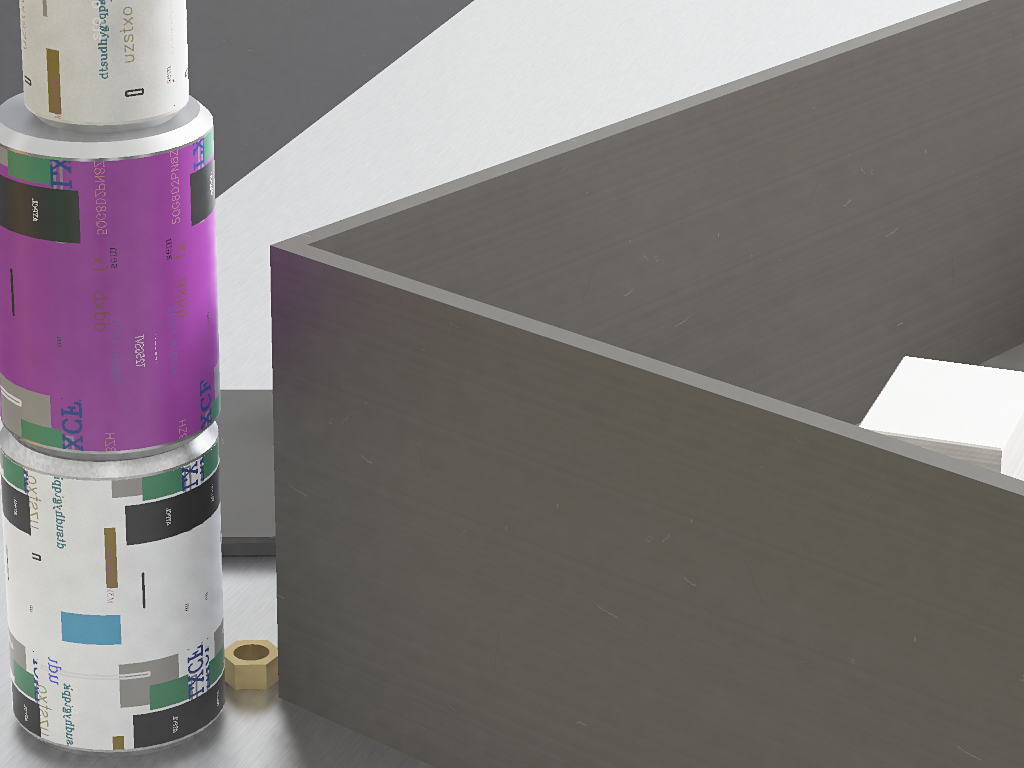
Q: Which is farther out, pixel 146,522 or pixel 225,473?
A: Pixel 225,473
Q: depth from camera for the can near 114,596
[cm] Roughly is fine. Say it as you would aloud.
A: One hundred thirteen centimetres
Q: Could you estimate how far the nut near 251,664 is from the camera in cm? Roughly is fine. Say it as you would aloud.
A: One hundred twenty centimetres
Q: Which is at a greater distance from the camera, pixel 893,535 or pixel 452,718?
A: Pixel 452,718
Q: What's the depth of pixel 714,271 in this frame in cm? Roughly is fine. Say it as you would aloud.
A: One hundred thirty-two centimetres
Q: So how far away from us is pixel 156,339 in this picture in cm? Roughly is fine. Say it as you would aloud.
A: One hundred eleven centimetres
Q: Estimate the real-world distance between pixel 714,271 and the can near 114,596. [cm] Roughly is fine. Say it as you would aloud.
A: Thirty centimetres
